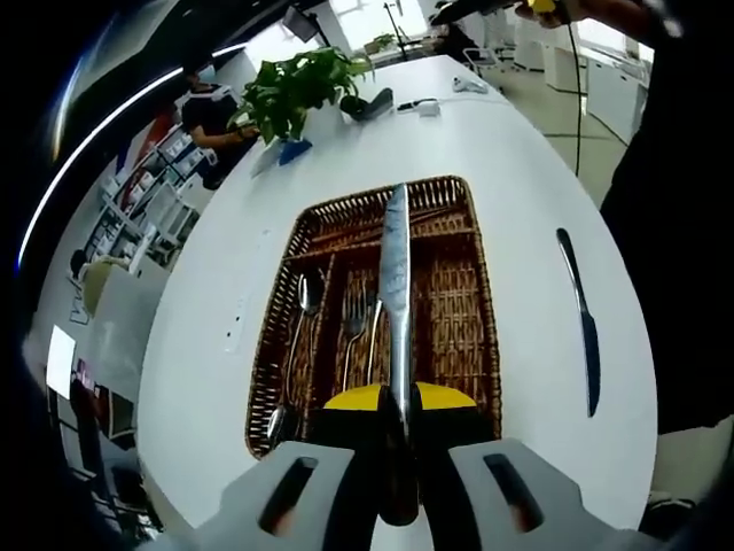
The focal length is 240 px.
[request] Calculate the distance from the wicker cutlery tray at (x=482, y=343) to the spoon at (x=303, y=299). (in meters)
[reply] approx 0.223 meters
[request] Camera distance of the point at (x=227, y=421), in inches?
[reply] The depth is 10.3 inches.
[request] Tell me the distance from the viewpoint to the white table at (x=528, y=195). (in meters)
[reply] The depth is 0.294 meters.
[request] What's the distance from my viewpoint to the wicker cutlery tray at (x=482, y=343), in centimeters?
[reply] I'd estimate 22.1 centimeters.
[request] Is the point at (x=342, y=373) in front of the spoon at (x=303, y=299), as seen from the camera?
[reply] yes
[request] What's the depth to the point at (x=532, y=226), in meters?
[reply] About 0.268 meters from the camera.
